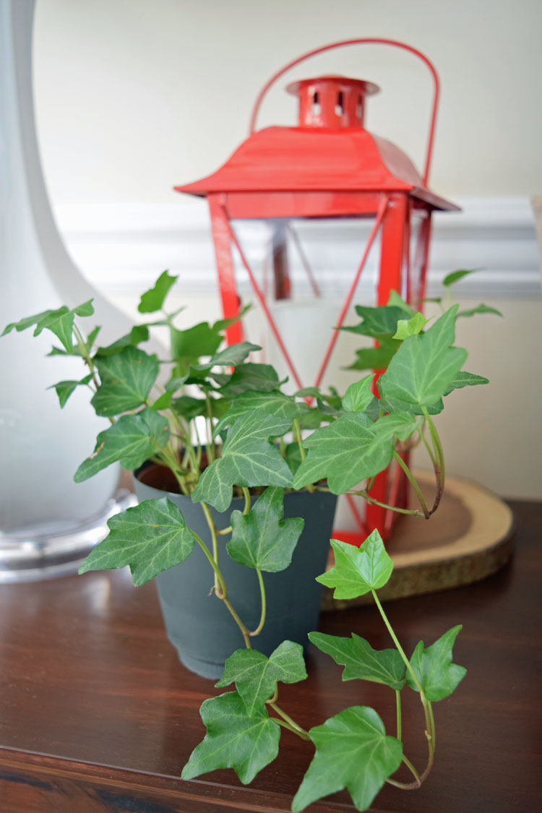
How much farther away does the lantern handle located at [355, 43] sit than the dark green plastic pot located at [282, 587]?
25.8 centimeters.
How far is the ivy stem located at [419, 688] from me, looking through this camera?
44.6 centimeters.
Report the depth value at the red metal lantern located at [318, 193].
61.9 centimeters.
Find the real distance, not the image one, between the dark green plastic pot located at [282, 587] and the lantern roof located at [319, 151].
25.3 centimeters.
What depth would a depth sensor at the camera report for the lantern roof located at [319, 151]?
61.8 centimeters.
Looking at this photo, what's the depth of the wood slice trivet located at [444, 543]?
66.3 centimeters.
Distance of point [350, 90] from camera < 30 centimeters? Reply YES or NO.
NO.
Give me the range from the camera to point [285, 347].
68.6 centimeters.
